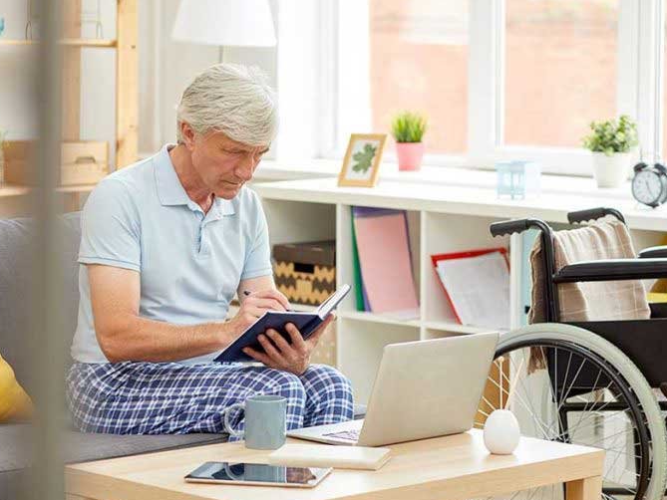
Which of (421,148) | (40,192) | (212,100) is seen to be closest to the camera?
(40,192)

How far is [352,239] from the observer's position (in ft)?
22.9

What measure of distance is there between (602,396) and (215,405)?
128 centimetres

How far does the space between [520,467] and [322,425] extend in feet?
1.97

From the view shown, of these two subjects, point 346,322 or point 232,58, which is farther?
point 232,58

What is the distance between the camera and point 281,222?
7357 millimetres

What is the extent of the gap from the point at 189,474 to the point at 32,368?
2840 millimetres

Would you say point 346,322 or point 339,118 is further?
point 339,118

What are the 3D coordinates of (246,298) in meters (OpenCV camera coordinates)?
(-0.16, 0.09, 4.57)

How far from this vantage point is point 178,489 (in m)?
3.40

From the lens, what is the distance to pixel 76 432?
4.71m

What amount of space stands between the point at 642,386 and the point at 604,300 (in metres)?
0.65

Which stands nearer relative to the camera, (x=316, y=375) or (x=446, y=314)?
(x=316, y=375)

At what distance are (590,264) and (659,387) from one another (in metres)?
0.28

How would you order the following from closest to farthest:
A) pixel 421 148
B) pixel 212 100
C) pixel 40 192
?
pixel 40 192 → pixel 212 100 → pixel 421 148

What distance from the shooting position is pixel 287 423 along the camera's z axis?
4383mm

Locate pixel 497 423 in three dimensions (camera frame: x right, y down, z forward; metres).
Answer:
(0.26, 0.27, 3.87)

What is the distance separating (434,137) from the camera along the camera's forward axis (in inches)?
322

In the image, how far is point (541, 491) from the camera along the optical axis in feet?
19.2

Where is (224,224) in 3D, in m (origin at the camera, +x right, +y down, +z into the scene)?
(-0.21, -0.05, 4.77)

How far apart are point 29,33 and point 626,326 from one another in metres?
4.27

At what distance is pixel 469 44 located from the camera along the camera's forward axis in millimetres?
7809

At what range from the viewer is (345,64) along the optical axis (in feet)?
27.3
